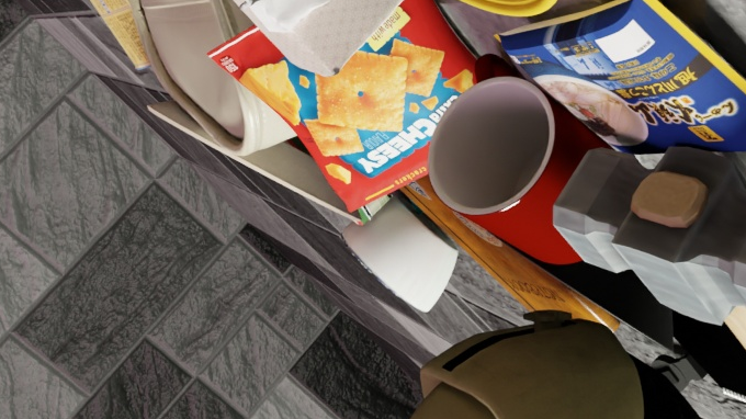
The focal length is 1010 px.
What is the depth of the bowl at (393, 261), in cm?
98.0
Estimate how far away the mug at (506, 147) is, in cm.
52.5
